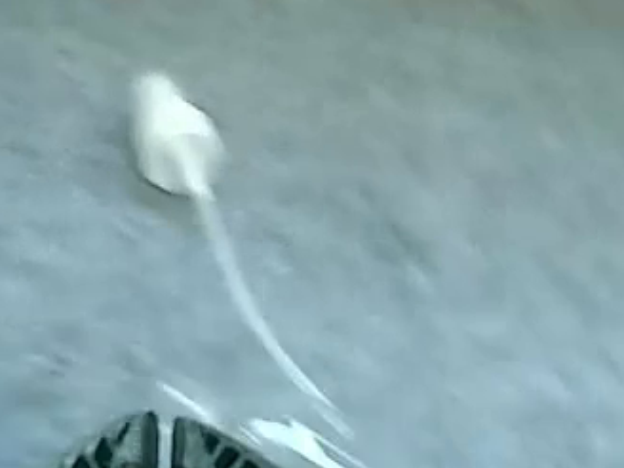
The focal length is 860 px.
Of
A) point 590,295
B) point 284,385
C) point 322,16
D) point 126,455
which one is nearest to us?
point 126,455

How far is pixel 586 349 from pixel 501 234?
0.044 m

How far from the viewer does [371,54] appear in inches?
12.82

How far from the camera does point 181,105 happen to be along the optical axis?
0.264 meters

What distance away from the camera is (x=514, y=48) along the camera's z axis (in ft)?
1.110

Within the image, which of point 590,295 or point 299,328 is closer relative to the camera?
point 299,328

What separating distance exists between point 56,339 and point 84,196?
5.4 centimetres

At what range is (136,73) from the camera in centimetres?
30.3

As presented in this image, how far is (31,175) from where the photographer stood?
262mm

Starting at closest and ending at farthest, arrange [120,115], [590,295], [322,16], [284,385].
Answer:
1. [284,385]
2. [590,295]
3. [120,115]
4. [322,16]

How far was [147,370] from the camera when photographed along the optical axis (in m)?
0.220

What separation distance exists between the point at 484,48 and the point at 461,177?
2.95 inches

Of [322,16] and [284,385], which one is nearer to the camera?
[284,385]

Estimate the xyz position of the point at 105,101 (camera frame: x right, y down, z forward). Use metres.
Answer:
(-0.071, -0.045, 0.290)

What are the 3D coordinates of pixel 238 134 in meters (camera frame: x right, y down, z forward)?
(-0.024, -0.033, 0.287)

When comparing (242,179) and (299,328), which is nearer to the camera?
(299,328)

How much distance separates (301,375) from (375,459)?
0.029 meters

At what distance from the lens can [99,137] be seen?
278mm

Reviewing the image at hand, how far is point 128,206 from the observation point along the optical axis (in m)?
0.259

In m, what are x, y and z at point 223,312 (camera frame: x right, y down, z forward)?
(-0.024, 0.022, 0.235)

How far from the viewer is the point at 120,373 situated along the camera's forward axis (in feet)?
0.716

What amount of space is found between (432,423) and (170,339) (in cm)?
7.2

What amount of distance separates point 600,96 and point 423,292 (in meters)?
0.121
